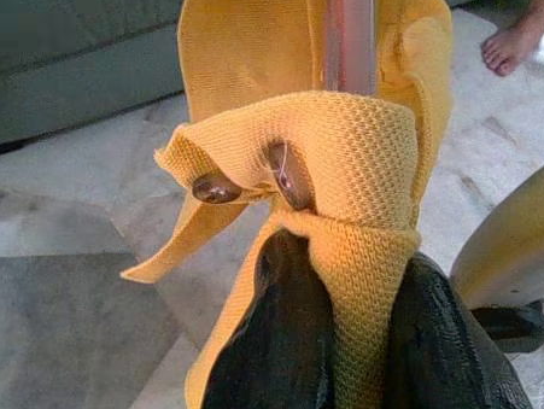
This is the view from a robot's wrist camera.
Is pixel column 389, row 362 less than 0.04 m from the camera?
no
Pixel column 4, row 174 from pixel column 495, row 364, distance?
About 1.111 m apart.
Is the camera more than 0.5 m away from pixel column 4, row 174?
yes
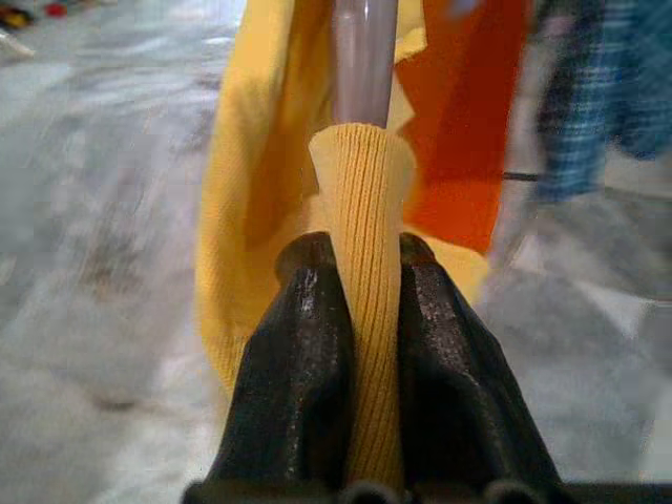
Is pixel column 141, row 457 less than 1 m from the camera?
yes
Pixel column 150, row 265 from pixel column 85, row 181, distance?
About 0.380 m apart.
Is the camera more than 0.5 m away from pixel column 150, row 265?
yes
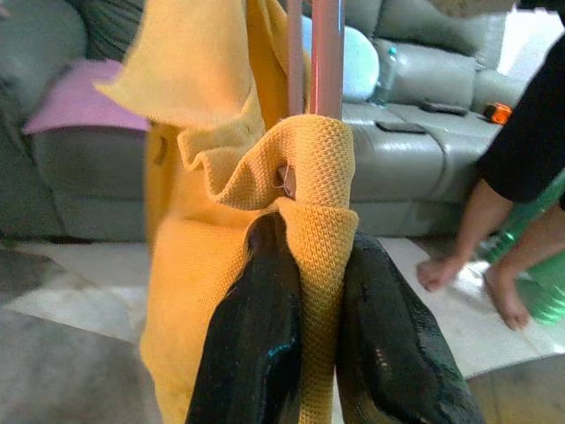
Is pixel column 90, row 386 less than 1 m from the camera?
yes
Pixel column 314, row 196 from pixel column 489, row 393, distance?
About 0.350 m apart.
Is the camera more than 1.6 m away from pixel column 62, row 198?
no
